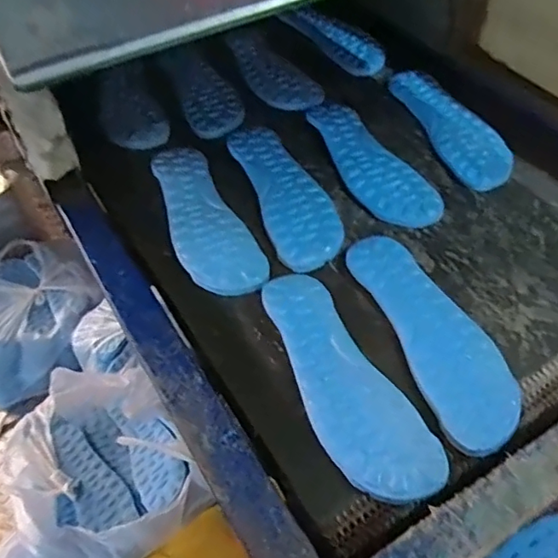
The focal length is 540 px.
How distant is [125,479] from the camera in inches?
30.37

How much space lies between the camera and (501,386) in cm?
44.1

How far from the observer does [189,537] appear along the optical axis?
780 mm

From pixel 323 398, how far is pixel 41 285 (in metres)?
0.983

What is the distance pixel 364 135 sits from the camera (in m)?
0.684

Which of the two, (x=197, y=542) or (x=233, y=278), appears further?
(x=197, y=542)

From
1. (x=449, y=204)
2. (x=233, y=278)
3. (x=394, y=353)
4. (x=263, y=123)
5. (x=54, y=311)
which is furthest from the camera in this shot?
(x=54, y=311)

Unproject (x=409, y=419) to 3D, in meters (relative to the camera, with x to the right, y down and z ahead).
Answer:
(0.107, 0.115, 0.423)

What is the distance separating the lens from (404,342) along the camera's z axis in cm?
47.6

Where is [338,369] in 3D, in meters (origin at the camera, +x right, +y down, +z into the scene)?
(0.053, 0.079, 0.460)

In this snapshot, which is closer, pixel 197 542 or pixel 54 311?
pixel 197 542

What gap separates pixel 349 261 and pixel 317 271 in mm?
34

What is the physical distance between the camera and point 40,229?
52.59 inches

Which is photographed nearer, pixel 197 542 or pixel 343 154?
pixel 343 154

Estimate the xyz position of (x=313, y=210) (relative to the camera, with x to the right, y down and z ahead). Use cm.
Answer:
(3.9, -7.2, 59.8)

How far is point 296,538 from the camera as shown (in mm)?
376

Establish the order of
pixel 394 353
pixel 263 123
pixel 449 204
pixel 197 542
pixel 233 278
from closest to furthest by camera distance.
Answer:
pixel 394 353 < pixel 233 278 < pixel 449 204 < pixel 263 123 < pixel 197 542

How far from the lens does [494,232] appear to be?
571 mm

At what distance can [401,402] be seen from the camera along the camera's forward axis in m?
0.434

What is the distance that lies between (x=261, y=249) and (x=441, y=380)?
230mm

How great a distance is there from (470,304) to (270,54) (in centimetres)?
47.8

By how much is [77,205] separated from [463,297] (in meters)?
0.440

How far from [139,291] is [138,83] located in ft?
1.005
